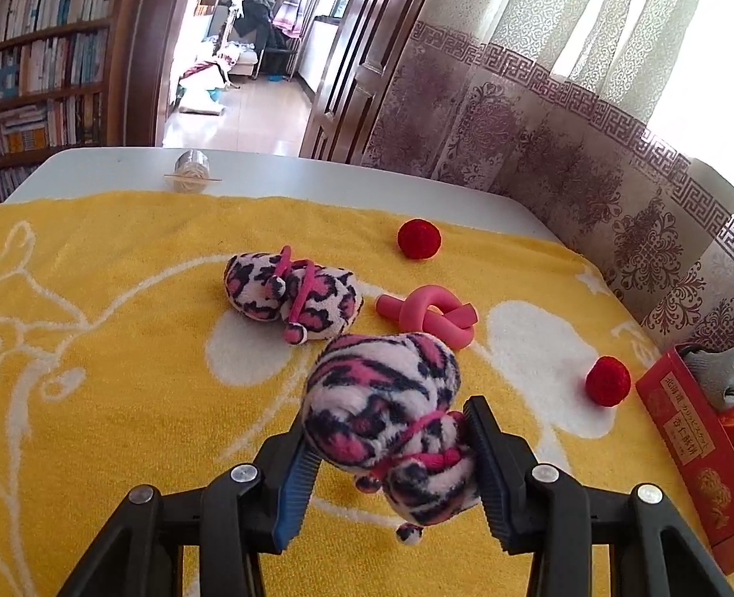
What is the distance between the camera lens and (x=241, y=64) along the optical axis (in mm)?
3162

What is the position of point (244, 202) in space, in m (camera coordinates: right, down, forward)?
(-0.119, -0.093, 0.327)

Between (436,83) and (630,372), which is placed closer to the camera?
(630,372)

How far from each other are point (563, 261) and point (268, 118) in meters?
2.870

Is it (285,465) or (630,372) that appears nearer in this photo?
(285,465)

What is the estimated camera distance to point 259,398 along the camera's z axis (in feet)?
0.603

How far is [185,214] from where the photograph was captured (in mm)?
288

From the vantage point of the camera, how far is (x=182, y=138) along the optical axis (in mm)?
2040

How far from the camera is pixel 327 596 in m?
0.114

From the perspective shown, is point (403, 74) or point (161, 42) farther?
point (161, 42)

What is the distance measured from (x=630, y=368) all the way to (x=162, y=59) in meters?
1.685

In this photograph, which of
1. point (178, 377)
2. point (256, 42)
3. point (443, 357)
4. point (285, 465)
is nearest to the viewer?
point (285, 465)

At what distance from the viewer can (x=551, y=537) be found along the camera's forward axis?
0.167ft

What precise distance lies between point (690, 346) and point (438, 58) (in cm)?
72.3

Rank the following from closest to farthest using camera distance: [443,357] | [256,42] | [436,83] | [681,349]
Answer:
1. [443,357]
2. [681,349]
3. [436,83]
4. [256,42]

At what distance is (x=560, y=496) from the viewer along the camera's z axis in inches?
2.42

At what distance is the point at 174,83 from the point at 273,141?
1.011 meters

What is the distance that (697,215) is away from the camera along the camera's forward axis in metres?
0.351

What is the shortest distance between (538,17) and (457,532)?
2.295 ft

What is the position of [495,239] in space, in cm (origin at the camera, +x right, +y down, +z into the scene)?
(16.0, -7.5, 42.6)

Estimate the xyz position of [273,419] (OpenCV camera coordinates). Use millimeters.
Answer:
(-49, 62, 177)

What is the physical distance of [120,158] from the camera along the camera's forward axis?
1.158 feet

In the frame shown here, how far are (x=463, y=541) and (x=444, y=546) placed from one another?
0.012m
